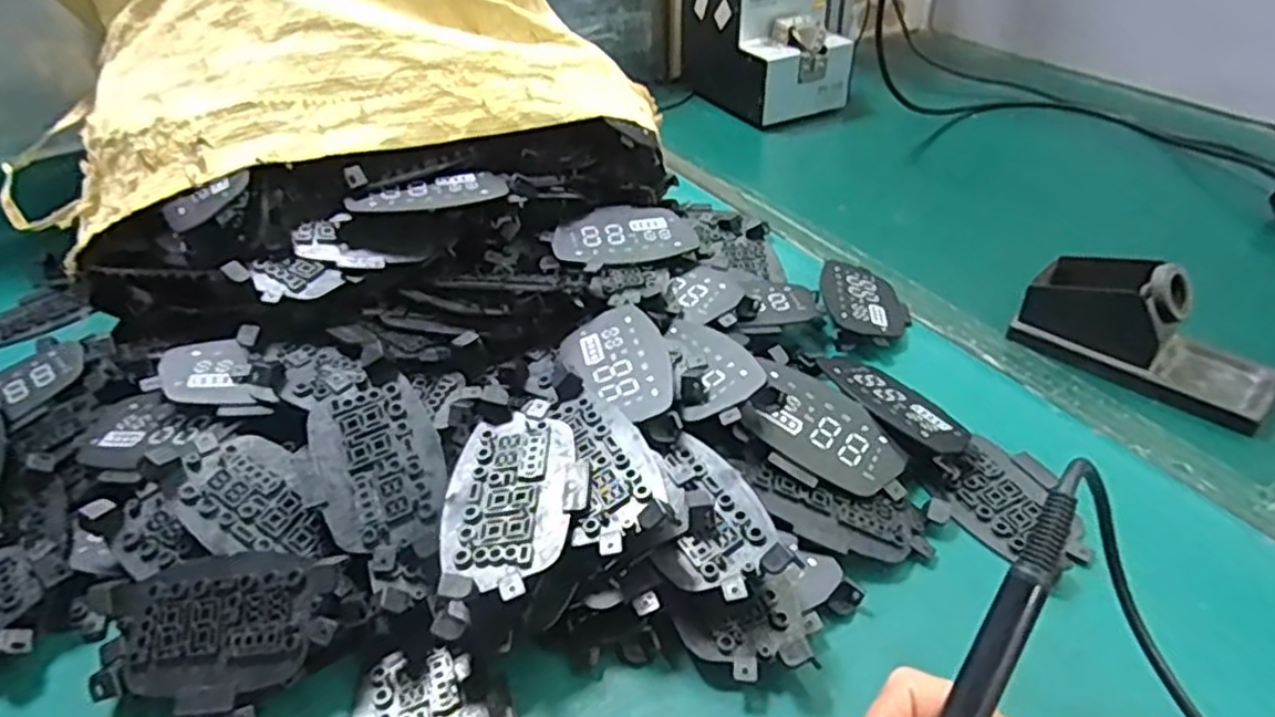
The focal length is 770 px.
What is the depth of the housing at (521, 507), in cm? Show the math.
Edges: (514, 412), (514, 599)
Real size ~ 8.9 cm
Apparent size = 599 - 412 = 187 px
Distance from the camera = focal length * real size / apparent size = 770 * 8.9 / 187 = 36.6 cm
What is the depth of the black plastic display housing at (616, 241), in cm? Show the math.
Edges: (550, 243), (694, 230)
Real size ~ 10.4 cm
Apparent size = sqrt((694 - 550)**2 + (243 - 230)**2) = 145 px
Distance from the camera = focal length * real size / apparent size = 770 * 10.4 / 145 = 55.2 cm
